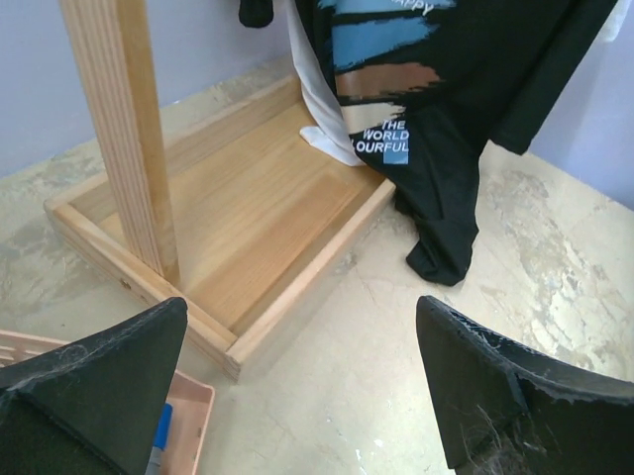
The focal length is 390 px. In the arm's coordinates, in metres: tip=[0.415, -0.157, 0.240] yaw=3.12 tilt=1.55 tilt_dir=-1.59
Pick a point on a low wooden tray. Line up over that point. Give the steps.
Low wooden tray: pixel (228, 218)
Going straight down, the gripper lands at: (251, 446)
Offset right in the picture ≈ -0.055 m
Offset up in the picture ≈ 0.234 m
Picture right, in the arm's axes = (cos(yaw), sin(yaw)) = (cos(3.12), sin(3.12)) = (-1.000, 0.022)
Picture up, in the arm's axes = (-sin(yaw), cos(yaw)) = (-0.022, -1.000)
Move = offset right * picture right + offset up * picture up = -0.055 * (-1.000, 0.022) + 0.234 * (-0.022, -1.000) = (0.050, -0.235) m
Target = tip + move = (0.415, -0.157) + (0.050, -0.235) = (0.465, -0.392) m
Distance to move = sqrt(0.050^2 + (-0.235)^2) = 0.240 m
Lined up before the move (within 0.02 m)? 0.240 >= 0.02, so no
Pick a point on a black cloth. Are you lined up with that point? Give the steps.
Black cloth: pixel (459, 74)
Going straight down, the gripper lands at: (251, 446)
Offset right in the picture ≈ 0.189 m
Offset up in the picture ≈ 0.375 m
Picture right, in the arm's axes = (cos(yaw), sin(yaw)) = (cos(3.12), sin(3.12)) = (-1.000, 0.022)
Picture up, in the arm's axes = (-sin(yaw), cos(yaw)) = (-0.022, -1.000)
Move = offset right * picture right + offset up * picture up = 0.189 * (-1.000, 0.022) + 0.375 * (-0.022, -1.000) = (-0.197, -0.371) m
Target = tip + move = (0.415, -0.157) + (-0.197, -0.371) = (0.218, -0.528) m
Distance to move = sqrt((-0.197)^2 + (-0.371)^2) = 0.420 m
Lined up (within 0.02 m)? 0.420 >= 0.02, so no
